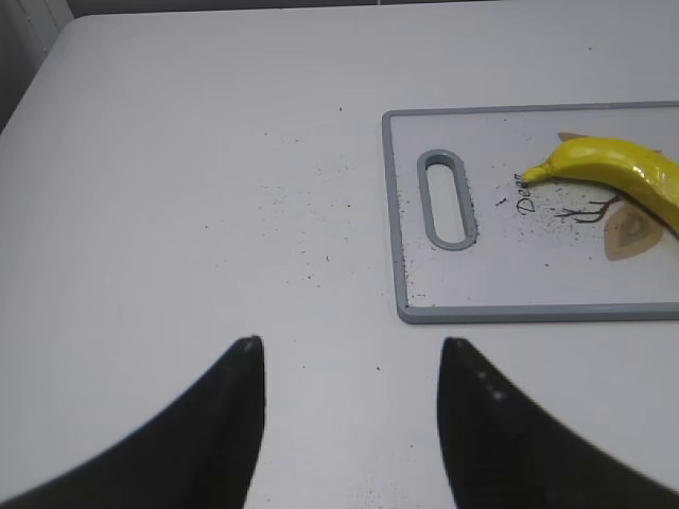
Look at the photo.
Roughly how far is point (614,198) from point (436,487) in the actual scene? -> about 27.3 centimeters
what's the real distance point (289,486) to point (389,288) -> about 14.9 centimeters
Kindly provide the distance between point (98,187) and point (468,231). -> about 31.7 centimeters
Is point (436,487) located more distant from the camera compared to point (98,187)? -> no
What depth does the camera see point (614,198) at? -> about 42.8 centimeters
Tell me: point (289,486) or point (468,231), which is nearer the camera? -> point (289,486)
